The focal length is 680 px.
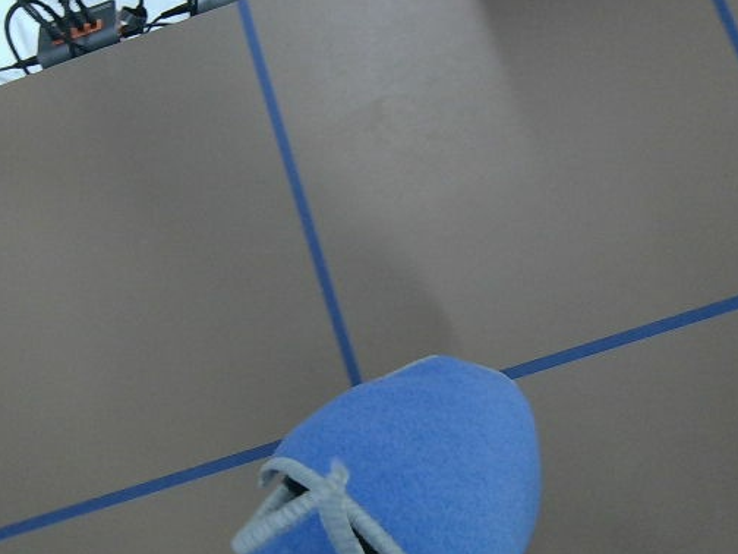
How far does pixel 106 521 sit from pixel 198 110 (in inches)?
14.64

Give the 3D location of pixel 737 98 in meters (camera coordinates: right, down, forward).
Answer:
(0.299, -0.145, 0.554)

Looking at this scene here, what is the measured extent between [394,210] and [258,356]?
0.17m

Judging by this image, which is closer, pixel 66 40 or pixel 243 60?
pixel 243 60

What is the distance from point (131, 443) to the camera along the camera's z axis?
0.59m

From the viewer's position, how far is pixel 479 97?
22.92 inches

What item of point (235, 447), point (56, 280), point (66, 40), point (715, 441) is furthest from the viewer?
point (66, 40)

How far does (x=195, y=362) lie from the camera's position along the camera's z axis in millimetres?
591

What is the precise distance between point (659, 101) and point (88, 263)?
0.52 meters

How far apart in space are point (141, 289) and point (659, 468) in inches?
17.91

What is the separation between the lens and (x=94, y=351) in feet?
1.98

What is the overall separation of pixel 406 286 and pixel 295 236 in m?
0.11

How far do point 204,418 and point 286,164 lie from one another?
0.763ft

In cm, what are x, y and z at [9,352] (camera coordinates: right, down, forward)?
(-33.0, 6.9, 61.4)

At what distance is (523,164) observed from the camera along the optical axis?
571 millimetres

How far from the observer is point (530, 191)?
0.57 m

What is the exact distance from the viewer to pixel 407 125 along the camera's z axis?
588 millimetres

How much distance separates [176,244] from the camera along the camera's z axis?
605mm

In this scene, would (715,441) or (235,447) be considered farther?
(235,447)

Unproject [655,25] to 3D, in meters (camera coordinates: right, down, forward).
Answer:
(0.241, -0.211, 0.569)

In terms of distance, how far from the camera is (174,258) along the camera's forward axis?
1.979ft

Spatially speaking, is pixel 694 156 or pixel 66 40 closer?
pixel 694 156

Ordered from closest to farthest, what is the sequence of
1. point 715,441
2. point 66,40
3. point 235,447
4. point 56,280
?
point 715,441, point 235,447, point 56,280, point 66,40
